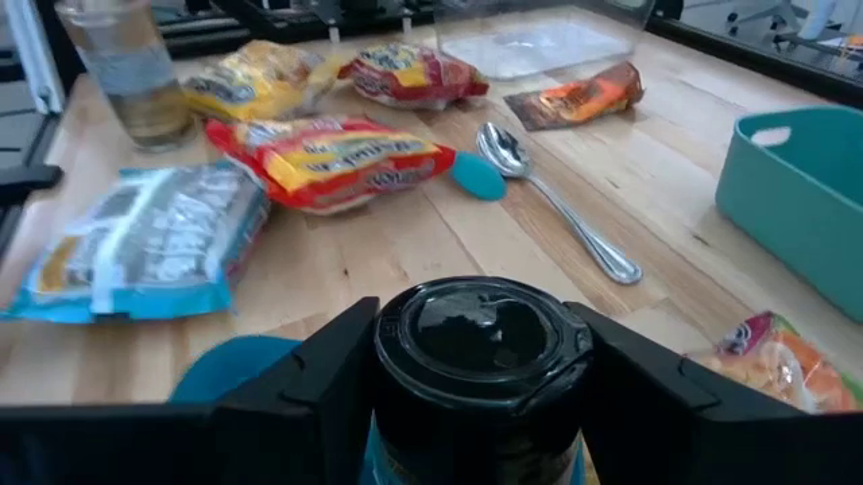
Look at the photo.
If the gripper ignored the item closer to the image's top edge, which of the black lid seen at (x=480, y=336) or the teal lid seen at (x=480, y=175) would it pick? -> The black lid
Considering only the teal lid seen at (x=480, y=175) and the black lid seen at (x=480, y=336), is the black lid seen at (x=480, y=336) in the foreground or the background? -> The foreground
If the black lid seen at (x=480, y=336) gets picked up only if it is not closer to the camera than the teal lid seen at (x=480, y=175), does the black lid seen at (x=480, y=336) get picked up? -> No
